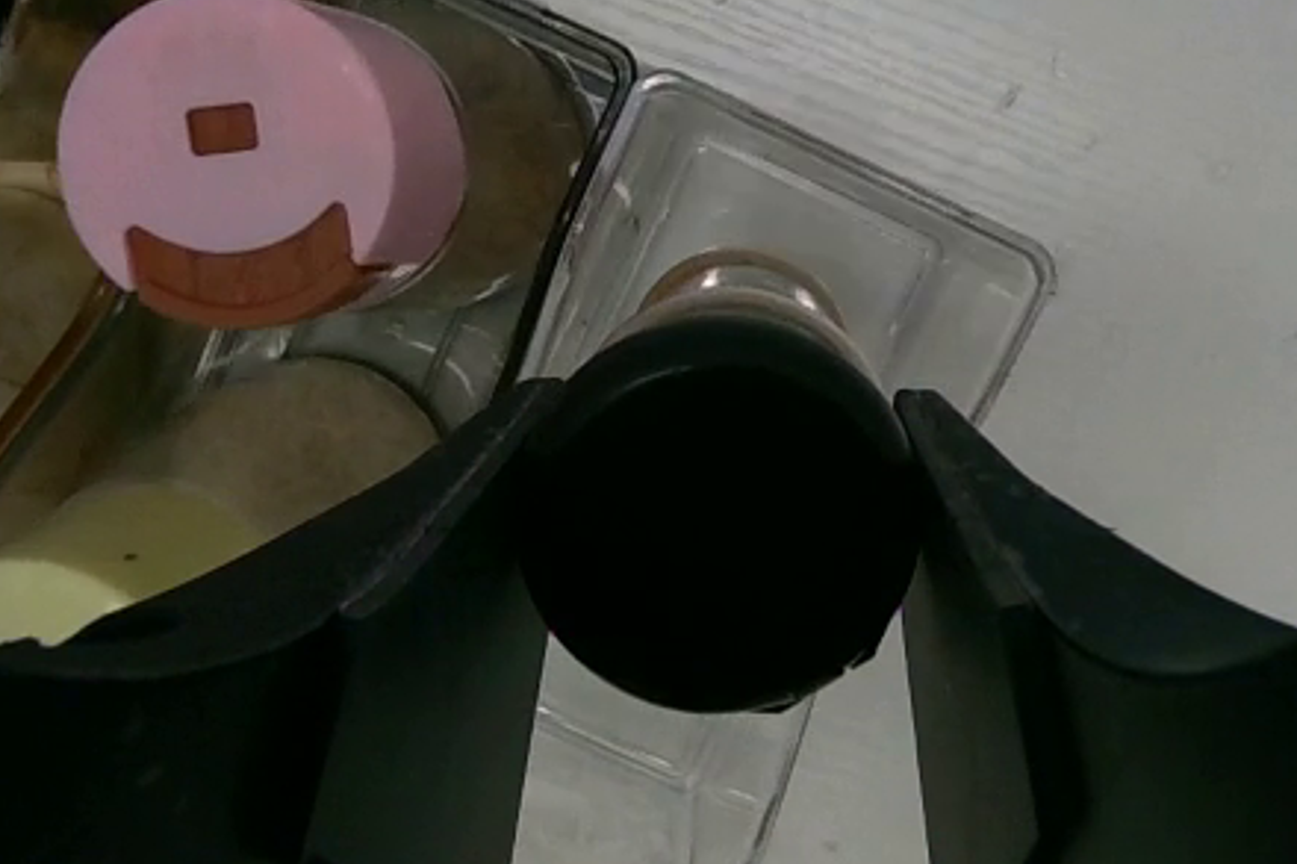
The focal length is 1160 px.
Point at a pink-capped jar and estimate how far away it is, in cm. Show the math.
Position in the image: (263, 157)
Edge pixels: (321, 4), (321, 314)
Size in pixels = 314 - 4 = 310 px
True size ≈ 4.2 cm
Depth = focal length · true size / size in pixels = 1160 · 4.2 / 310 = 15.7 cm
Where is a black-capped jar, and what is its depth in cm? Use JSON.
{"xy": [720, 541], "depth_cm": 11.2}
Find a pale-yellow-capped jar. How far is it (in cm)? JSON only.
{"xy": [36, 600], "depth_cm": 16.0}
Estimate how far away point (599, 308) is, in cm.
26.4
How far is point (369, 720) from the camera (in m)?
0.080
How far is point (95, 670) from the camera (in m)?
0.055
